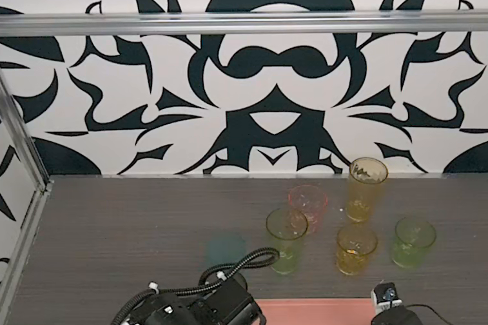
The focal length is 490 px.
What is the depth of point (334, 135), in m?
1.206
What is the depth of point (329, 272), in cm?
107.4
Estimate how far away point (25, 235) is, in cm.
119.7
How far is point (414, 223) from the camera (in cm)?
105.1
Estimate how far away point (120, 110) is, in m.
1.145
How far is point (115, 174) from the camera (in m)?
1.289
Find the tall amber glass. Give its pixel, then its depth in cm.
(365, 189), 111.8 cm
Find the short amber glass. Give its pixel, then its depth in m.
(354, 248), 1.078 m
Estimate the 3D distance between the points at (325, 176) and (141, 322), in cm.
84.9
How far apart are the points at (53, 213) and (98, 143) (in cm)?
20.8
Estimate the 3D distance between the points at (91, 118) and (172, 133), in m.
0.189
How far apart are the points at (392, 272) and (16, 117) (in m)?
0.923
